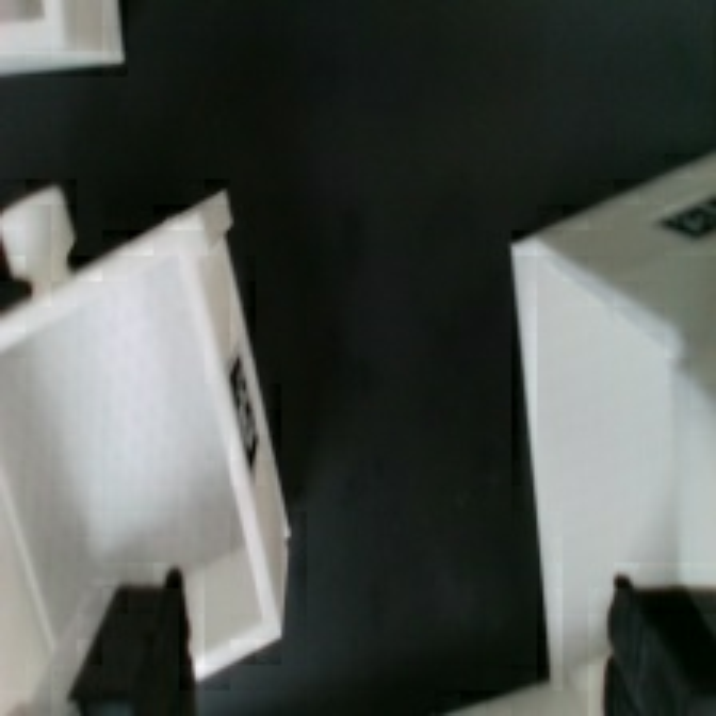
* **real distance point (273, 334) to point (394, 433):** 2 in
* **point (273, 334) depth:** 8 in
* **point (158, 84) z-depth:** 7 in
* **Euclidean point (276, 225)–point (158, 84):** 2 in
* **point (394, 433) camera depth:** 8 in
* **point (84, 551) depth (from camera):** 8 in
